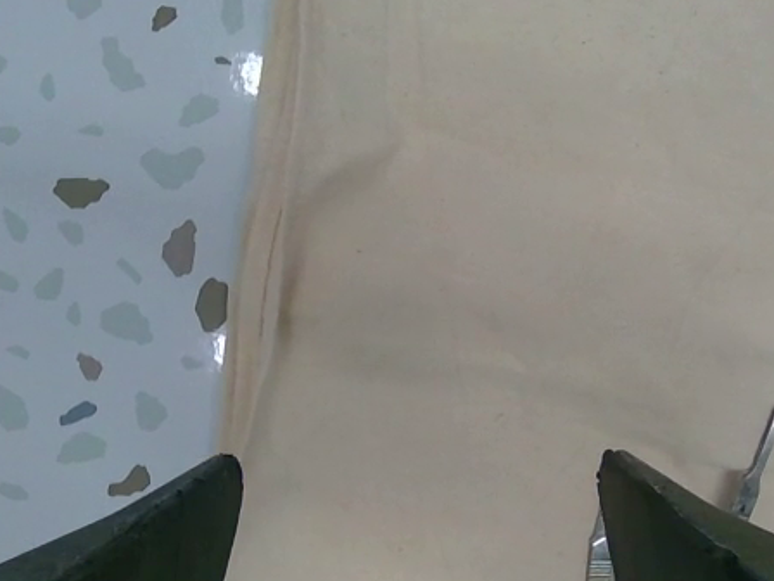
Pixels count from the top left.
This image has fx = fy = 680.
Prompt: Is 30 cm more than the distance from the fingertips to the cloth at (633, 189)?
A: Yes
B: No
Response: A

